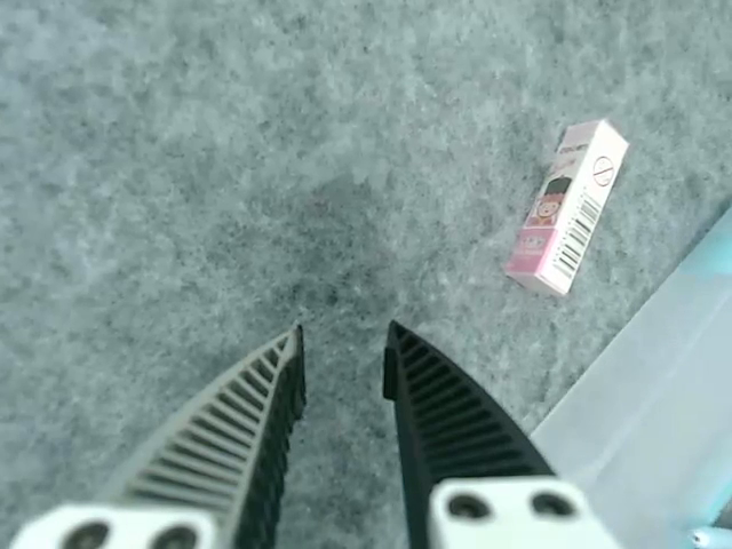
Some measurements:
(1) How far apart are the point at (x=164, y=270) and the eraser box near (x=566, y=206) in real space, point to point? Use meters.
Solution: 0.144 meters
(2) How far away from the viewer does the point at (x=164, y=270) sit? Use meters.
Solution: 0.144 meters
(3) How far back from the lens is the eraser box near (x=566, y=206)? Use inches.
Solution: 7.7 inches
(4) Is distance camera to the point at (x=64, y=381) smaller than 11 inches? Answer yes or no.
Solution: Yes
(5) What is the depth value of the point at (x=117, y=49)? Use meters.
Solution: 0.138 meters
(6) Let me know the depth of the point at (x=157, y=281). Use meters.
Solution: 0.143 meters
